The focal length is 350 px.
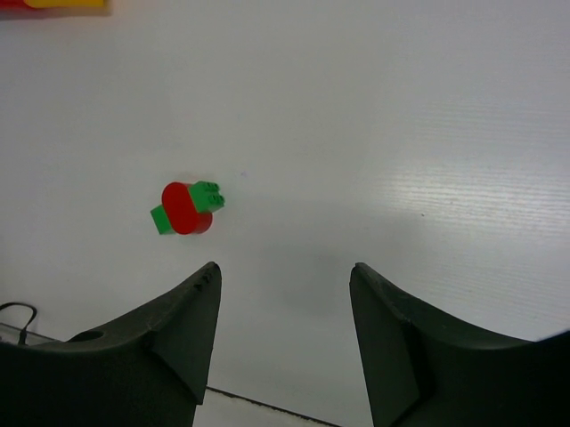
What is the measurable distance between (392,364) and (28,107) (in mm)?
620

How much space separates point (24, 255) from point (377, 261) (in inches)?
20.06

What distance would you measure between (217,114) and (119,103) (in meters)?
0.149

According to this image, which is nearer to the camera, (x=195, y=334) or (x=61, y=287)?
(x=195, y=334)

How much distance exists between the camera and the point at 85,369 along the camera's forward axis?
0.049 metres

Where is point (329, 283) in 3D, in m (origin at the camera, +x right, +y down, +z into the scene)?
(0.043, 0.073, 0.377)

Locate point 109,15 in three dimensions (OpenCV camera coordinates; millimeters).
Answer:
(-240, -268, 463)

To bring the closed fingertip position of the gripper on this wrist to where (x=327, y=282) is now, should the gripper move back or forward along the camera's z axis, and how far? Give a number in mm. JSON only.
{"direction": "forward", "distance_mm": 228}

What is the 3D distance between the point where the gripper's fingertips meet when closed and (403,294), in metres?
0.057

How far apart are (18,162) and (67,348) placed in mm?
594

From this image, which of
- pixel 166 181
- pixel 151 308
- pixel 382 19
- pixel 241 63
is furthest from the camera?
pixel 166 181

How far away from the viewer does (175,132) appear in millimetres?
433

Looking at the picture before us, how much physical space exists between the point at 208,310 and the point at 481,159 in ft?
1.006

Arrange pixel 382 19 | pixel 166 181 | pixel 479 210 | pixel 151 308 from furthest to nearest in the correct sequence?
pixel 166 181, pixel 382 19, pixel 479 210, pixel 151 308

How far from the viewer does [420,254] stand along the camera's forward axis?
1.140 feet

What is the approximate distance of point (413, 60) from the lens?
13.67 inches

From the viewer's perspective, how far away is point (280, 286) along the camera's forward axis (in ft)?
1.292

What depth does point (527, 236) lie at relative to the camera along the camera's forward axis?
31.9cm

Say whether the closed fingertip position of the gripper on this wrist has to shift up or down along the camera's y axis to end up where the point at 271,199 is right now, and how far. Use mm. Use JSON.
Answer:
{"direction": "up", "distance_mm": 42}

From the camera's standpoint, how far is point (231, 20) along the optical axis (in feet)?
1.339

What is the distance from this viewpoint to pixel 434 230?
0.343m

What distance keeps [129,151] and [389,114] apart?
0.327m

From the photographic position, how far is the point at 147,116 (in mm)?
446

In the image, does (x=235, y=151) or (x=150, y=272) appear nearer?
(x=235, y=151)

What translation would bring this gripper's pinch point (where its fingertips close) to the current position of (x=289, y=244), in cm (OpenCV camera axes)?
(0.2, 0.8, 24.1)

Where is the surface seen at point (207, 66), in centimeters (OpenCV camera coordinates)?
(-9.9, -18.0, 41.9)

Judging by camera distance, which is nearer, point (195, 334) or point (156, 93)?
point (195, 334)
